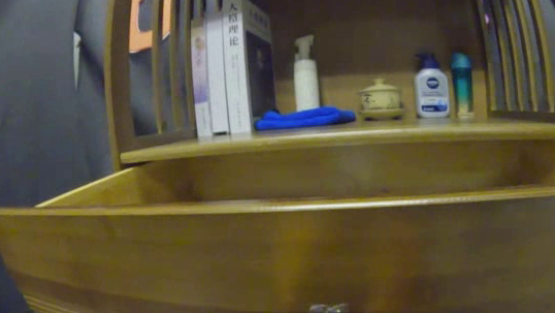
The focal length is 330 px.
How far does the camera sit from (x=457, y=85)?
550 millimetres

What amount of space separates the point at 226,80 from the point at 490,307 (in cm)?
51.2

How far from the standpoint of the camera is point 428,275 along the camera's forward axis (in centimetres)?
12.2

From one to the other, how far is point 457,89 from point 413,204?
0.542 meters

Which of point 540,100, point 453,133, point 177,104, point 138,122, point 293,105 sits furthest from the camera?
point 138,122

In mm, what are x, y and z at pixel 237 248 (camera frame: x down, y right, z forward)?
(45, -18, 140)

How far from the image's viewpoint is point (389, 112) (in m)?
0.560

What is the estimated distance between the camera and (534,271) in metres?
0.110

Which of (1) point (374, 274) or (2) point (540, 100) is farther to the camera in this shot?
(2) point (540, 100)

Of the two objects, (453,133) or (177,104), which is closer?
(453,133)

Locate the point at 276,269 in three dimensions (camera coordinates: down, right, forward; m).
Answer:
(0.056, -0.001, 0.137)

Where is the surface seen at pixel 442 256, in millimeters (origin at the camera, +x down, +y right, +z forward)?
(47, 68, 120)

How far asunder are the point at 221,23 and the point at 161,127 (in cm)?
22.8

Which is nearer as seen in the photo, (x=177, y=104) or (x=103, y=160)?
(x=177, y=104)

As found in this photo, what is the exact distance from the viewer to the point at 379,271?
5.00 inches

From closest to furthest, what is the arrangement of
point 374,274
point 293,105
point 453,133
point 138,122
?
1. point 374,274
2. point 453,133
3. point 293,105
4. point 138,122

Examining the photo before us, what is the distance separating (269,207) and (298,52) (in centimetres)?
56.3

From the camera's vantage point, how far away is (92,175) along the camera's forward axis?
1.172 metres

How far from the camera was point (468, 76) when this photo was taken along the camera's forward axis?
537mm

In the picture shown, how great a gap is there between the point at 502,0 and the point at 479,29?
5.39 inches

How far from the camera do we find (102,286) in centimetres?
16.3

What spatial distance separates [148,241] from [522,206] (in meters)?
0.173

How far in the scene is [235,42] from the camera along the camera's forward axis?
1.724 ft
